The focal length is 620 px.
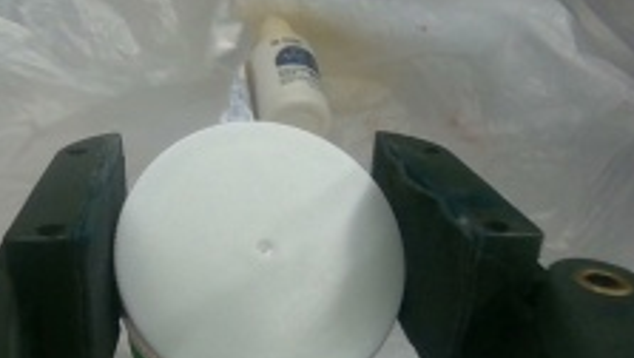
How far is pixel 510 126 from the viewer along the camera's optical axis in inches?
12.66

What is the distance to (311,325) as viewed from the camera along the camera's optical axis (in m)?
0.091

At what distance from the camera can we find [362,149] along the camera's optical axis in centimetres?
28.5

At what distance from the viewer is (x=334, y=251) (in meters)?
0.097

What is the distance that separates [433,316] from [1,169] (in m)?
0.200

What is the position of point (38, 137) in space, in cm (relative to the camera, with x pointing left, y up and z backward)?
(11.5, 1.8, -24.2)

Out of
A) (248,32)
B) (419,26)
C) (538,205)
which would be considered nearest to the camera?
(538,205)

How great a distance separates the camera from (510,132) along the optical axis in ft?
1.044

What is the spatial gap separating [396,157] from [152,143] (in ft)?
0.558

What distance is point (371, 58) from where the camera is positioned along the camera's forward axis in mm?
334

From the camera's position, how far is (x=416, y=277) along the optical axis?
9.5cm

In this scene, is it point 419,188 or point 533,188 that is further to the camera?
point 533,188

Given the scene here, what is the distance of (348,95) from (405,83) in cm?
3.4

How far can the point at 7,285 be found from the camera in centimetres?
6.8

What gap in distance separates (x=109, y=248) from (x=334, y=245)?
3.5 cm

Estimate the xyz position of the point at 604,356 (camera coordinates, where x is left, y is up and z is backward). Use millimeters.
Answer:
(-29, -18, -67)

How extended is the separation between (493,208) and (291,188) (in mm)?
30

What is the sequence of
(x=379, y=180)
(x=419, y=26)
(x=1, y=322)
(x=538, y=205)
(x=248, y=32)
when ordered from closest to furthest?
(x=1, y=322)
(x=379, y=180)
(x=538, y=205)
(x=248, y=32)
(x=419, y=26)

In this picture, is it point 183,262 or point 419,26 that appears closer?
point 183,262

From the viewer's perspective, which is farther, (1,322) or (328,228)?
(328,228)

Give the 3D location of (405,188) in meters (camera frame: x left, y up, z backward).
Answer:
(-0.013, -0.002, -0.098)

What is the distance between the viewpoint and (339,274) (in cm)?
9.5
